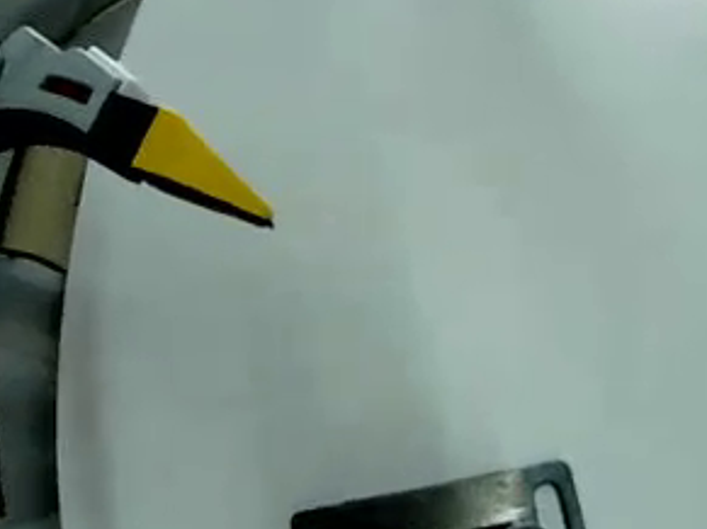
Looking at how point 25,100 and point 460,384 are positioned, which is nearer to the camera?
point 25,100

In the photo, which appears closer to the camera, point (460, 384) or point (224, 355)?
point (460, 384)

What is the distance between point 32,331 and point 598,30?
489mm

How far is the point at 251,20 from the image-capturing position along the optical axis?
44.2 centimetres

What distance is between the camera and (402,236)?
29.7 cm

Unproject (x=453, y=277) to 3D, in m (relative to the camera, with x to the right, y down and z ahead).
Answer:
(0.054, 0.007, 0.278)

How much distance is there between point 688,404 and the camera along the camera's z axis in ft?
0.716

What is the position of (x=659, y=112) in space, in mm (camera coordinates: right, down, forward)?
(213, -115, 312)

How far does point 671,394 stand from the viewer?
22.3cm

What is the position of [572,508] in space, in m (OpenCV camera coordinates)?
(0.100, 0.113, 0.204)

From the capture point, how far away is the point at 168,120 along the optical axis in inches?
5.90

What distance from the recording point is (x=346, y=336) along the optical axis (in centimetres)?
27.3

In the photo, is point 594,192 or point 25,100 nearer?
point 25,100

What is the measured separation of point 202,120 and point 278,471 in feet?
0.880

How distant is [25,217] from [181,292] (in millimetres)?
1530

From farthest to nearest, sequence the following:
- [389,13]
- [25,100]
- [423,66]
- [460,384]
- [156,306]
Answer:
[389,13] → [423,66] → [156,306] → [460,384] → [25,100]

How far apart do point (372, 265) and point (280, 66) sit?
8.09 inches

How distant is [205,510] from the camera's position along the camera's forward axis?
0.242 m

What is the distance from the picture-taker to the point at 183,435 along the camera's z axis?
0.865ft

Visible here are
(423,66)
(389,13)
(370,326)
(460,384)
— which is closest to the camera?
(460,384)

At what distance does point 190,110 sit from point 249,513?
0.995ft

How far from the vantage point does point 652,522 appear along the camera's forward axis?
7.67 inches

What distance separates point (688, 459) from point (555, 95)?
10.00 inches
